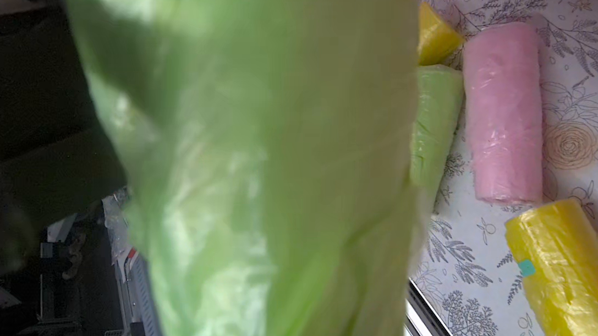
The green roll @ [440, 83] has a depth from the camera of 35.0 cm.
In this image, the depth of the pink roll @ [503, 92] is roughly 30.6 cm.
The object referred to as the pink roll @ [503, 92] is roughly 14.5 cm long.
